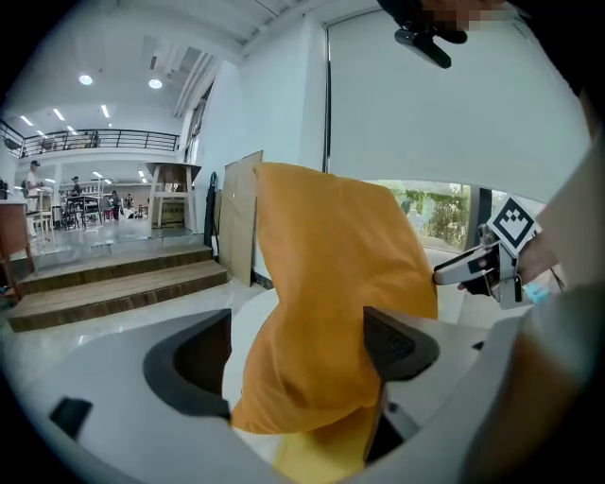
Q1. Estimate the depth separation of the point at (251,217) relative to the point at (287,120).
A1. 26.1 centimeters.

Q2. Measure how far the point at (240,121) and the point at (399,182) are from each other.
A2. 144.4 centimeters.

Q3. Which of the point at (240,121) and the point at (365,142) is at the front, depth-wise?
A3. The point at (365,142).

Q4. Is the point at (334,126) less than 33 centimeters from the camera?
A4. No.

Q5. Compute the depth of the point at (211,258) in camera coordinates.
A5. 124.5 centimeters.

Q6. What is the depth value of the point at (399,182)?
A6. 63.9 centimeters.

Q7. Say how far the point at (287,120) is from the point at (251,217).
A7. 68.5 centimeters.

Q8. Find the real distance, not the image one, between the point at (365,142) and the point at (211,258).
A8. 155.9 centimeters.

